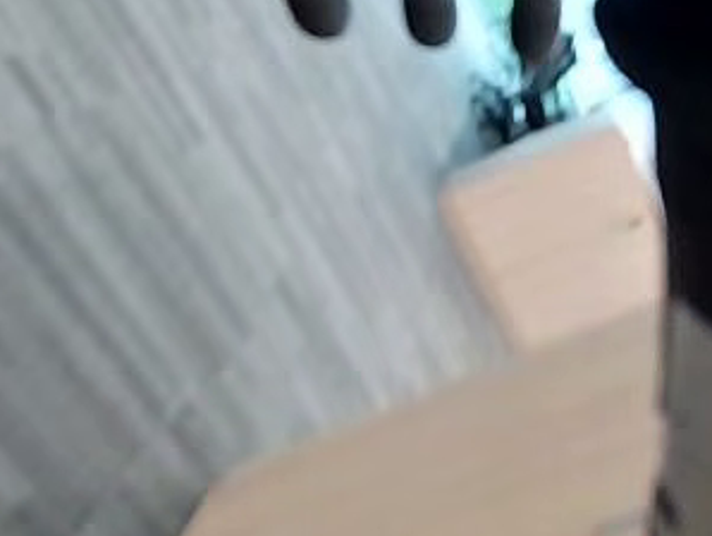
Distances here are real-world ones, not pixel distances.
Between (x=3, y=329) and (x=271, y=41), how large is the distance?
1184 millimetres

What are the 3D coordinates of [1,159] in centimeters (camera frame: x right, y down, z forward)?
(-44.9, -14.9, 108.1)

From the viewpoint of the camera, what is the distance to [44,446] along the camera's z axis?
0.971 metres

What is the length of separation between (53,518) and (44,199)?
1.379 ft

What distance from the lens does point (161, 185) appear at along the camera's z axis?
1.355 meters

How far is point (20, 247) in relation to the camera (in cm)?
105.6

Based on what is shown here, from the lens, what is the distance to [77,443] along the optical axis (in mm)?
1012

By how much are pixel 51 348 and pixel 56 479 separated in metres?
0.163

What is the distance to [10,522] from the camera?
90.3cm

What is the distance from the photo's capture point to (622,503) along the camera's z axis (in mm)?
610

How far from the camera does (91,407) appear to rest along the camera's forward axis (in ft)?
3.452

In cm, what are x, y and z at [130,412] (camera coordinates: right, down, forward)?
(-28.9, 18.8, 110.0)

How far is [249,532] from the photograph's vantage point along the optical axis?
0.938 meters

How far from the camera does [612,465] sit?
65.4cm

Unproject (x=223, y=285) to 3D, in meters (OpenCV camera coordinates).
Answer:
(-0.225, 0.027, 1.397)
